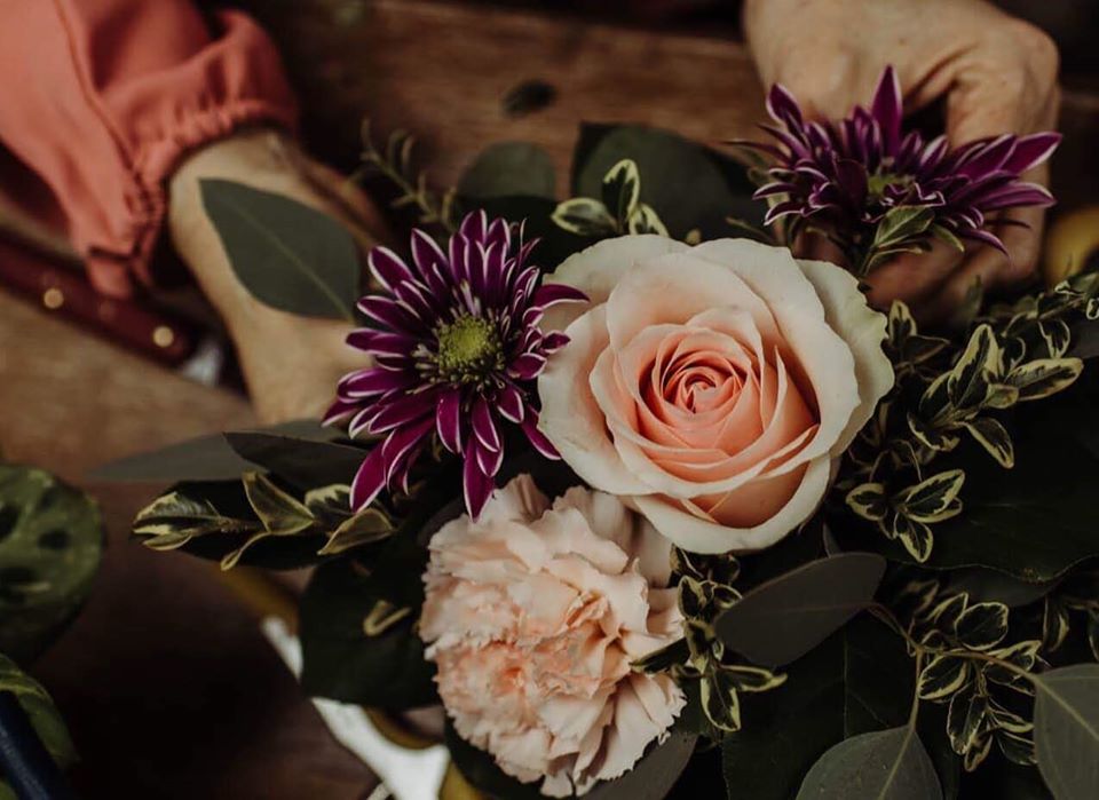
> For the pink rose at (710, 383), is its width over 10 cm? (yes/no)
No.
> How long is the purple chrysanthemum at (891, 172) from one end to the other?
Around 7.9 cm.
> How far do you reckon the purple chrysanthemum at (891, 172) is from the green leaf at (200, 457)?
Around 20.0 cm.
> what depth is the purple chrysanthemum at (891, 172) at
Around 42.4 cm.
